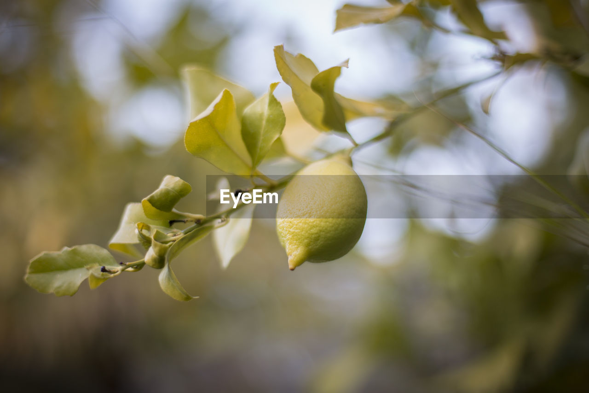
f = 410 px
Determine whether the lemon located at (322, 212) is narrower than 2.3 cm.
nope
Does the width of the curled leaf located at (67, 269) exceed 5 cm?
nope
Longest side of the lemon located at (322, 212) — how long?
7.8 cm
